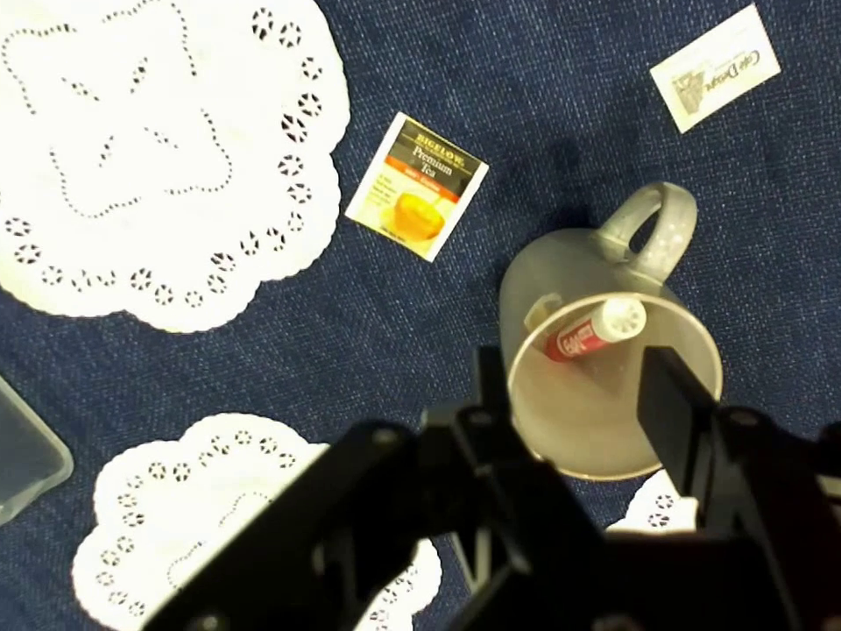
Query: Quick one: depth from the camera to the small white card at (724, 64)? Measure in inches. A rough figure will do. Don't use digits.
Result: Thirteen inches
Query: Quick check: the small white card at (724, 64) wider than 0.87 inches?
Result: Yes
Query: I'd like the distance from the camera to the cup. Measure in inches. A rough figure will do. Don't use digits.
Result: Eleven inches
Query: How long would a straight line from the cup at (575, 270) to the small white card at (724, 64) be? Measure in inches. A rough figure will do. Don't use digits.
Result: Six inches
